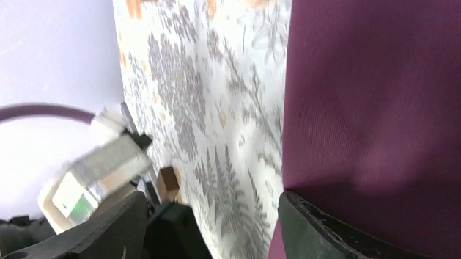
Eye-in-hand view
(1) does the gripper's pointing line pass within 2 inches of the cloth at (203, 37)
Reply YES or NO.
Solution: YES
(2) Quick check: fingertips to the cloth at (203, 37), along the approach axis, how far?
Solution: about 4.2 inches
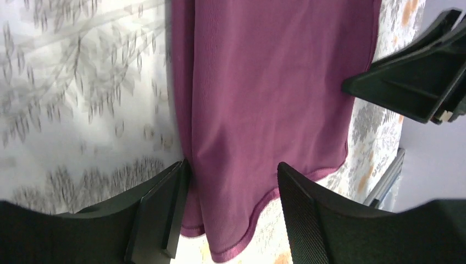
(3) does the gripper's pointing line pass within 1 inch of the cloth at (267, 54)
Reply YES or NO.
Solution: NO
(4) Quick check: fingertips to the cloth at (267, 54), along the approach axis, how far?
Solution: about 3.0 inches
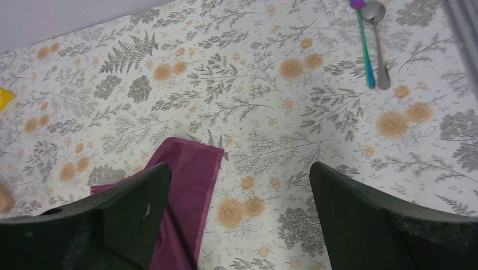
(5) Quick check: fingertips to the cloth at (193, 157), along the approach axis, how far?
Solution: about 6.6 inches
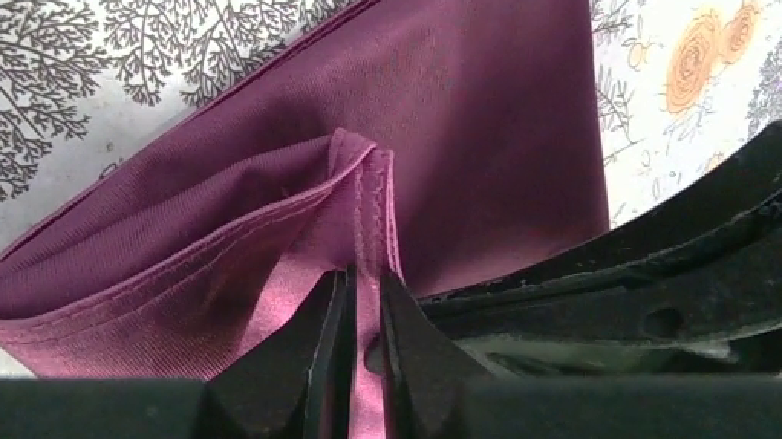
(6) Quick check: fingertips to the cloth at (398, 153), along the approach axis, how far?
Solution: about 1.4 inches
